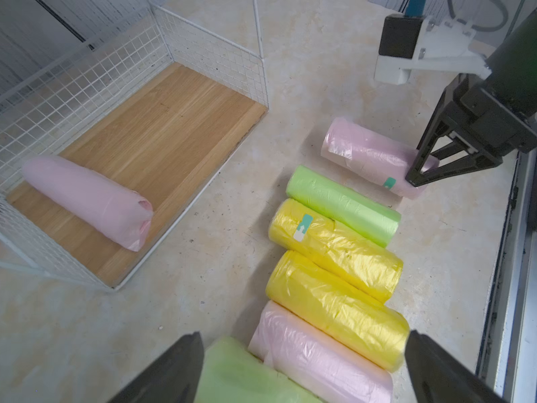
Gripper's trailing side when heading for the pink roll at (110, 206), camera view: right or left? right
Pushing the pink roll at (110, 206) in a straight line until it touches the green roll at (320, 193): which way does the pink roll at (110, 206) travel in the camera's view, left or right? right
